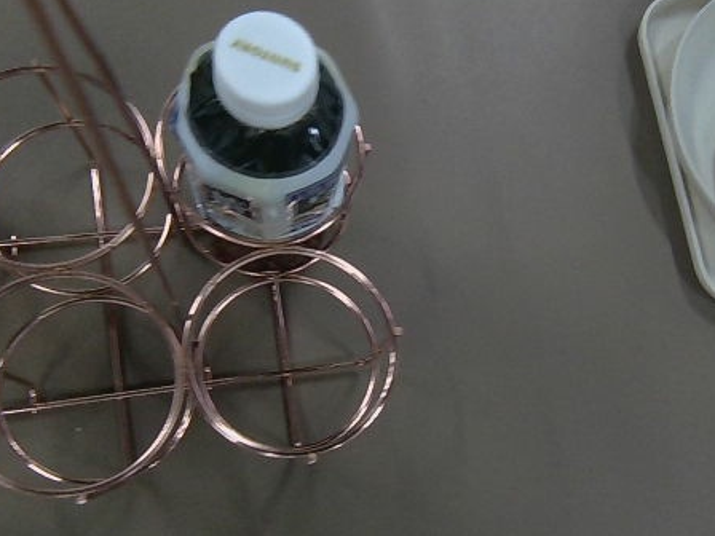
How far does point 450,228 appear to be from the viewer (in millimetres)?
448

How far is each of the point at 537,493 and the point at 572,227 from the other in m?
0.17

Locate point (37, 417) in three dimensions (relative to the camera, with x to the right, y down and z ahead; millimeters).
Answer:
(-165, 78, 396)

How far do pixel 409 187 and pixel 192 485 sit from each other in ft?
0.69

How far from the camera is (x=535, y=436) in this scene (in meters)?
0.43

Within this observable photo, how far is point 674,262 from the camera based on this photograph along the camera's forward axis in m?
0.46

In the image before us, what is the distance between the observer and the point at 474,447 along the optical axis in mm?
421

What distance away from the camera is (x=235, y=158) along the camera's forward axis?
0.25 meters

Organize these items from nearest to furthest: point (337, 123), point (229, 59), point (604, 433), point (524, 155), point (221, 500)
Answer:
point (229, 59) < point (337, 123) < point (221, 500) < point (604, 433) < point (524, 155)

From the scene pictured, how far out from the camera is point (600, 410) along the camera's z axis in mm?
435

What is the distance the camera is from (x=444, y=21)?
0.48 metres

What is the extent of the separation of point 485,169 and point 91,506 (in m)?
0.29

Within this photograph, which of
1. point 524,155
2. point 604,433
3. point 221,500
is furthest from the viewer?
point 524,155

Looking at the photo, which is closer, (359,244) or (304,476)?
(304,476)

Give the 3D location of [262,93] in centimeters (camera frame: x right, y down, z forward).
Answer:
(-2.7, -5.1, 22.1)

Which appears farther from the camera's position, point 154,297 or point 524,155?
point 524,155

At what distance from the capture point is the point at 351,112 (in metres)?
0.27

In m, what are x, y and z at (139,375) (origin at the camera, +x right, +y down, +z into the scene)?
(-0.116, 0.058, 0.406)

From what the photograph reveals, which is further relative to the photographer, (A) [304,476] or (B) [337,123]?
(A) [304,476]

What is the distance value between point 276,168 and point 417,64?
0.804 ft

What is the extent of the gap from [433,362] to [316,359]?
0.07 m

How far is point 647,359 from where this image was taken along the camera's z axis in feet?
1.46

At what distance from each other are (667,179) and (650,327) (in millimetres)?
101
